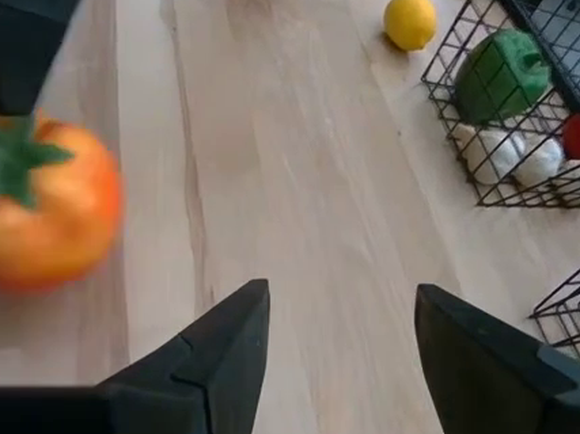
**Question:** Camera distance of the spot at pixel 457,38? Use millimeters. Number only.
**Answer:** 543

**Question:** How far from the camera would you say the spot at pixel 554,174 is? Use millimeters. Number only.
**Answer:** 388

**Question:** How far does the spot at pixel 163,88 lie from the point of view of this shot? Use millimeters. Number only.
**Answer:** 326

